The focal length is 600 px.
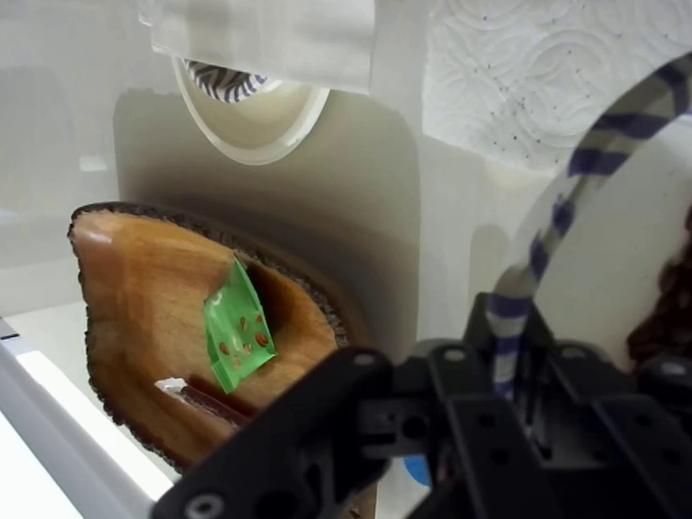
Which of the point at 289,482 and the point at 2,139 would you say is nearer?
the point at 289,482

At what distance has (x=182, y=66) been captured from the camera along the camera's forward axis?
0.533m

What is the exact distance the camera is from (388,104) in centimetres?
38.6

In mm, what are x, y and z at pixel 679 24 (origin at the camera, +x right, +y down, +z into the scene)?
(147, -104, 256)

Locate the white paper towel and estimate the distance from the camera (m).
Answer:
(551, 68), 0.303 m

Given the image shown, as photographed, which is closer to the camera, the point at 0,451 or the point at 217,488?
the point at 217,488

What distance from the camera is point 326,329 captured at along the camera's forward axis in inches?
17.82

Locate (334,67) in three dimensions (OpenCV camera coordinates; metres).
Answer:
(-0.007, -0.117, 0.368)

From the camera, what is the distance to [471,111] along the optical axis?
34.2 centimetres

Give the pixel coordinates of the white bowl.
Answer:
(616, 246)

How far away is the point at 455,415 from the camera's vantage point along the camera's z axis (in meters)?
0.098

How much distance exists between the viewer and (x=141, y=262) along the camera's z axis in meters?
0.647

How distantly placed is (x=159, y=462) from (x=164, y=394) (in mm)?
78

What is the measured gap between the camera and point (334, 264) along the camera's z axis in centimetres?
45.5

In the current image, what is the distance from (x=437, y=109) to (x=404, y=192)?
60mm

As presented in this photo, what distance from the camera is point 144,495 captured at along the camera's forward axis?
2.906 feet

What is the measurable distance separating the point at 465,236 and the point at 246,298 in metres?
0.208

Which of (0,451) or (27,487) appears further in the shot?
(0,451)
